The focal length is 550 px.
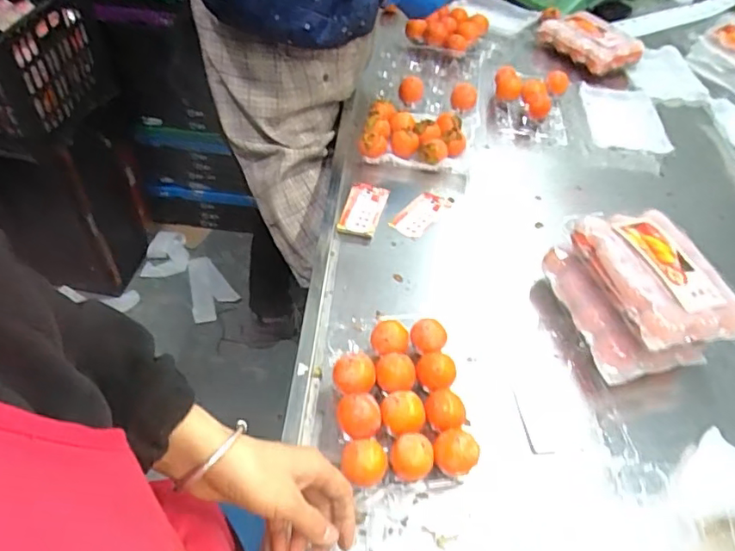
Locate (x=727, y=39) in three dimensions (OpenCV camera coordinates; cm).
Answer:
(74.9, -49.2, 115.1)

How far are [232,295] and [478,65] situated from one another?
0.98 m

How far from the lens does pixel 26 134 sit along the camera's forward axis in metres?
1.14

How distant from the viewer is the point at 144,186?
1746 mm

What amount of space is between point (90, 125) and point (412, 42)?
879 millimetres

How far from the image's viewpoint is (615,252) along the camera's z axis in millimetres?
642

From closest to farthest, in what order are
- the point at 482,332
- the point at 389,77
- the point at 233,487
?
the point at 233,487, the point at 482,332, the point at 389,77

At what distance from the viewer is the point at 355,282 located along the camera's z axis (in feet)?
2.37

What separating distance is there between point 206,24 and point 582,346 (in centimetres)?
67.2

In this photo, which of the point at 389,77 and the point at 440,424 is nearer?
the point at 440,424

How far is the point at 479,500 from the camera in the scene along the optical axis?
55.1cm

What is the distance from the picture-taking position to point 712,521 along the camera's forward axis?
1.717 ft

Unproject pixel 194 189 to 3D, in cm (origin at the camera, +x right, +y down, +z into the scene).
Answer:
(-54.6, -27.1, 175.0)

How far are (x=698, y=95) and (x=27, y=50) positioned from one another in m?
1.31

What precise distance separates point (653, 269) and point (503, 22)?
0.82 meters

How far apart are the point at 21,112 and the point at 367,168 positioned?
0.74 m

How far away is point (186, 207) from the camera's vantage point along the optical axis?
1800 millimetres

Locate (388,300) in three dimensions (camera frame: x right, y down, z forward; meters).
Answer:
(0.027, 0.033, 0.713)

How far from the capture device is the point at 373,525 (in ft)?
1.73

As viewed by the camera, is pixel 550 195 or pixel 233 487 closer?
pixel 233 487

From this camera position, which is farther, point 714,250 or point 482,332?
point 714,250

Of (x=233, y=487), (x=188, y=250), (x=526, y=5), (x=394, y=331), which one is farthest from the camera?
(x=188, y=250)

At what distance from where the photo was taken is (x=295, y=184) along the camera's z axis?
0.88m
